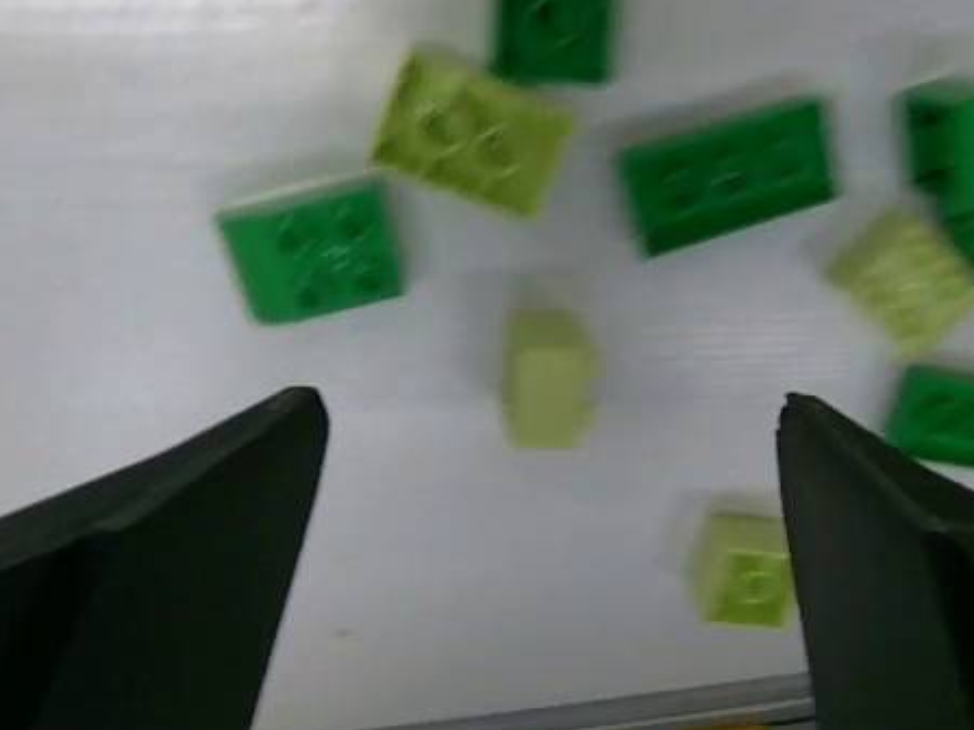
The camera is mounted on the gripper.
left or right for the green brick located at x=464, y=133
left
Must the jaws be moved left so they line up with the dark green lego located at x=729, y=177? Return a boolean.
false
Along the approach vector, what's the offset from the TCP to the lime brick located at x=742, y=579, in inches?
~1.3 inches
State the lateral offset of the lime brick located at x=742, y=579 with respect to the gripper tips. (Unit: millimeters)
63 millimeters to the right
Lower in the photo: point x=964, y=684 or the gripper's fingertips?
point x=964, y=684
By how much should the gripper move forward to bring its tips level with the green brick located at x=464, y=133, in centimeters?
~9.4 centimeters
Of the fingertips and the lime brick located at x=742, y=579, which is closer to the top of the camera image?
the fingertips
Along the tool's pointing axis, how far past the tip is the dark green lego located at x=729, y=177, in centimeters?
~10.6 centimeters
